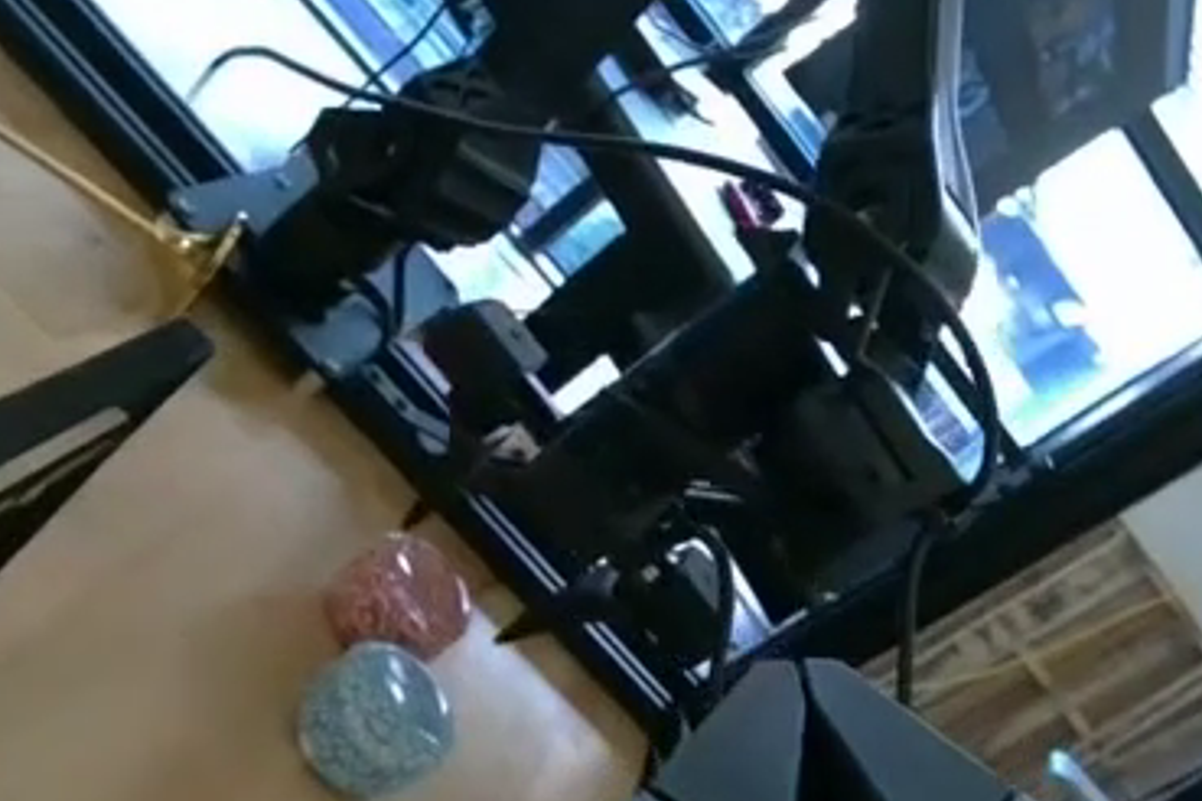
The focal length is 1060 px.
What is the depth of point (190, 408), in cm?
50.3
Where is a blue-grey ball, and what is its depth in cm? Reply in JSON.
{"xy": [376, 711], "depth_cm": 43.2}
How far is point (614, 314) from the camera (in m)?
0.971
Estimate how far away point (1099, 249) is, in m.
3.332
